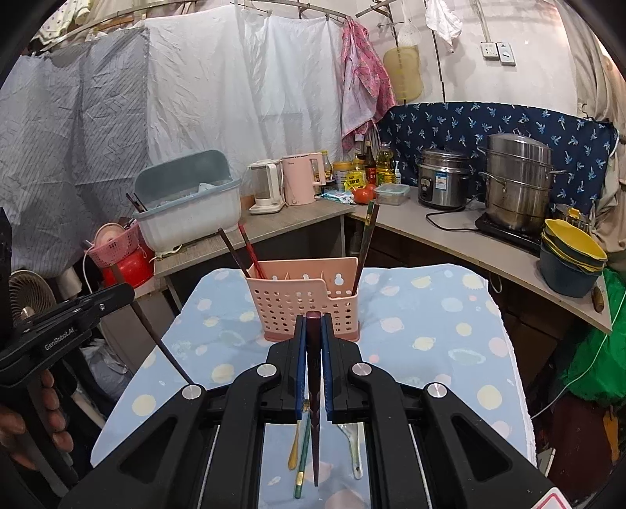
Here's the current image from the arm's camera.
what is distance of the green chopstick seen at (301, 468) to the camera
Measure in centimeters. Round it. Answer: around 23 centimeters
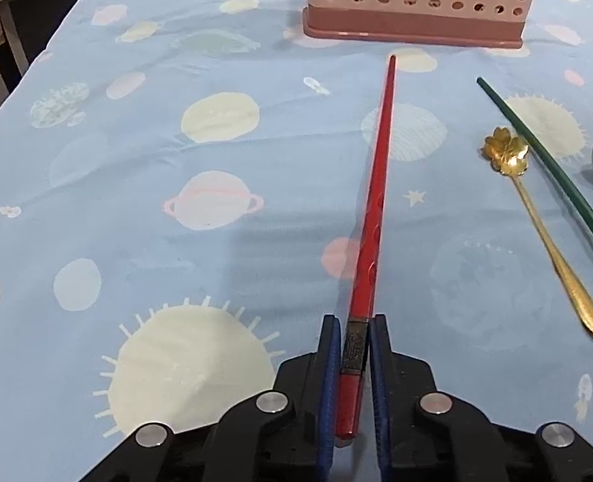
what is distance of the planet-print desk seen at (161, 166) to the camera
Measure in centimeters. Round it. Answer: around 19 centimeters
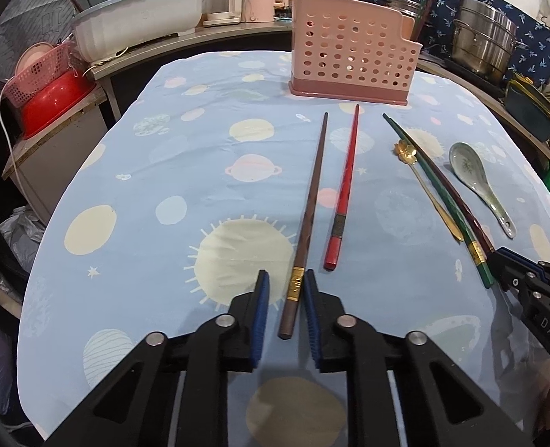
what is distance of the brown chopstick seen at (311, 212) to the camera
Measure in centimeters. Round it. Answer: around 16 centimeters
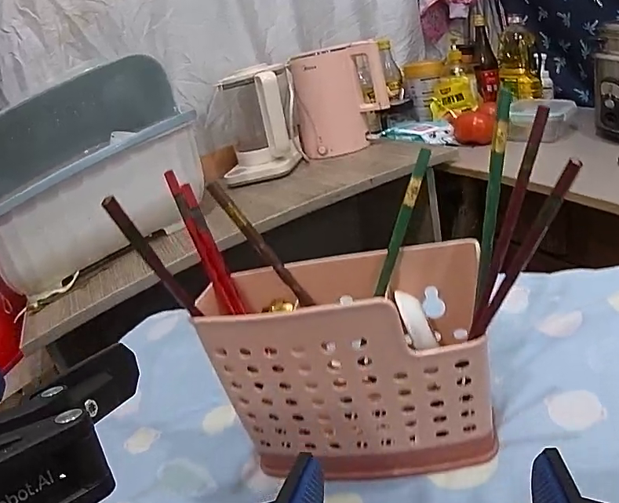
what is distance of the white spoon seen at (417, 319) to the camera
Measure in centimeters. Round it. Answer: around 30 centimeters
